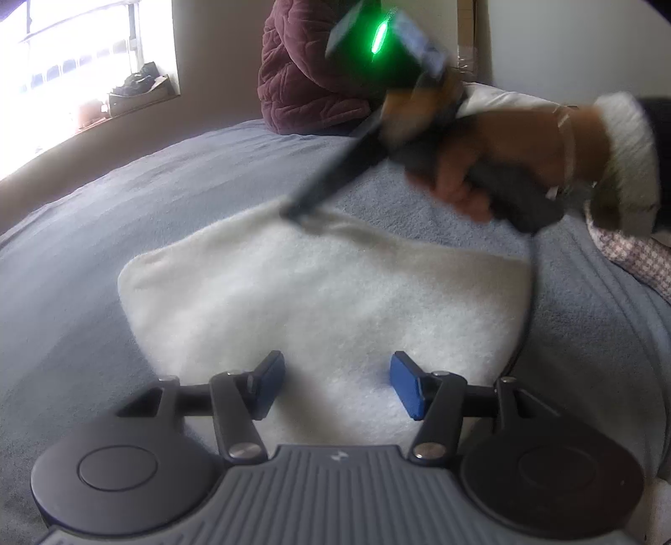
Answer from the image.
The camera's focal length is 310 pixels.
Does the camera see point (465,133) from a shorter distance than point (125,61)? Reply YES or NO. YES
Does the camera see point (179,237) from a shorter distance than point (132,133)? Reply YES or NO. YES
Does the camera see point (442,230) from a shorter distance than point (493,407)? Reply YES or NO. NO
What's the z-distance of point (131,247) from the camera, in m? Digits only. 0.342
